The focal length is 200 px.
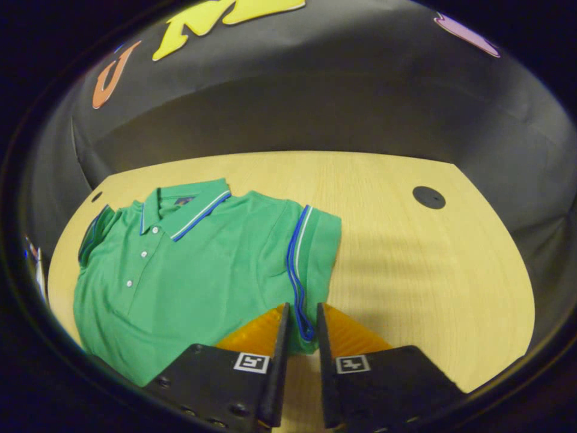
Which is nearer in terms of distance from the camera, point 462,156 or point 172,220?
point 172,220

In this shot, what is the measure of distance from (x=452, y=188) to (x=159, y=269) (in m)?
0.449

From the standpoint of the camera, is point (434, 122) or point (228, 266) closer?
point (228, 266)

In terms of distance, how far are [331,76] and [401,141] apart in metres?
0.188

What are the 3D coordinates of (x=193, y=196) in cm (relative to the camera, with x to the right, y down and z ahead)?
(-14.8, -3.6, 27.2)

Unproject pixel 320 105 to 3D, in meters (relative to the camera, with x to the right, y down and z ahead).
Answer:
(0.048, -0.208, 0.264)

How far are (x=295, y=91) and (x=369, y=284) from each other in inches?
12.53

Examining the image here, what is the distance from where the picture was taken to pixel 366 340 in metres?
0.078

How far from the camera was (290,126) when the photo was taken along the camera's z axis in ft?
1.022

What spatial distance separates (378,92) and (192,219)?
0.347 meters

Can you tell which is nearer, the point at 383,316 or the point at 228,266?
the point at 383,316

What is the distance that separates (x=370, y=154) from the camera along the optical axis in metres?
0.327

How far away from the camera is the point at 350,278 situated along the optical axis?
0.523 feet

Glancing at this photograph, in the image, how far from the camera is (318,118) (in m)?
0.287

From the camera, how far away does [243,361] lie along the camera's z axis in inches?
2.29

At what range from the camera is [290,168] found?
0.308m

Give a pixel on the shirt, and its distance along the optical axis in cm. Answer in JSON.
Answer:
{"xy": [192, 265], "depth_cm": 17.9}

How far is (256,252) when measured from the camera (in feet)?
0.624
